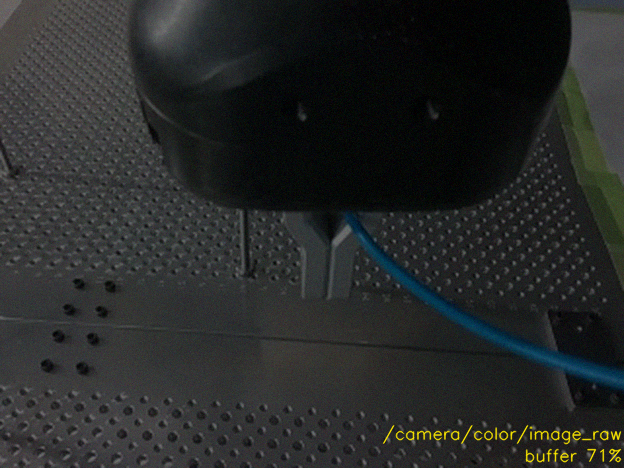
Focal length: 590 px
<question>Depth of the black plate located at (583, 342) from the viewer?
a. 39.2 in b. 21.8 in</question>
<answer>b. 21.8 in</answer>
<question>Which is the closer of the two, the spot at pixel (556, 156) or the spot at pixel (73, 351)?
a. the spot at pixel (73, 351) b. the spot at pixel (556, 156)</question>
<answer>a. the spot at pixel (73, 351)</answer>
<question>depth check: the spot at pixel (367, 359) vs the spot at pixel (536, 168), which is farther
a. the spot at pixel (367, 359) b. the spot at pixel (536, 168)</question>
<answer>b. the spot at pixel (536, 168)</answer>
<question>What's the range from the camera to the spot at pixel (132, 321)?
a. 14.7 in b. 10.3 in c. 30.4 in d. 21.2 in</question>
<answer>d. 21.2 in</answer>
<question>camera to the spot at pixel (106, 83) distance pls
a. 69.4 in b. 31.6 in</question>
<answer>b. 31.6 in</answer>
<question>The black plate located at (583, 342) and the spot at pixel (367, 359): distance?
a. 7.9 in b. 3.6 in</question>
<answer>a. 7.9 in</answer>
